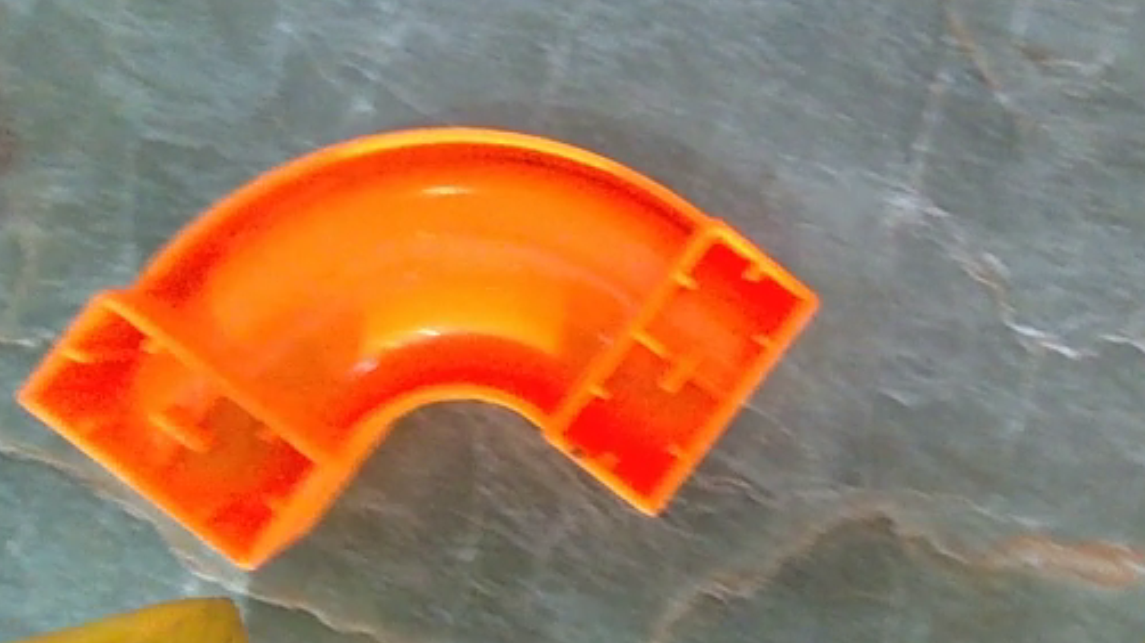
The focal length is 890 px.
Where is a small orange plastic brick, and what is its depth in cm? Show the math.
Location: (395, 272)
Edge pixels: (20, 390), (805, 285)
Apparent size = √((805 − 20)² + (390 − 285)²) = 792 px
Physical size ≈ 8.8 cm
Distance = focal length × physical size ÷ apparent size = 890 × 8.8 ÷ 792 = 9.9 cm
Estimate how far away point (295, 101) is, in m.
0.117
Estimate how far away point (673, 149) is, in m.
0.120
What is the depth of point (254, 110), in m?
0.116
